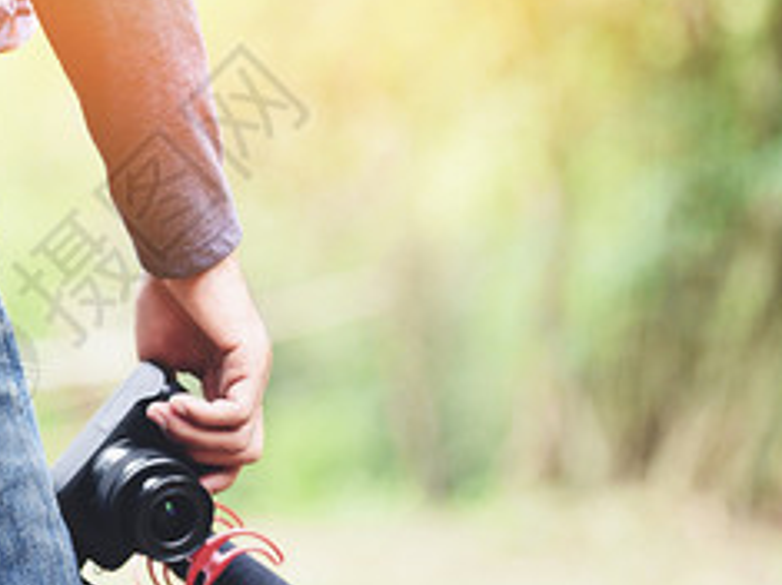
[request] Does the camera lens have a width larger than 0.5 ft? True or false?
[reply] False.
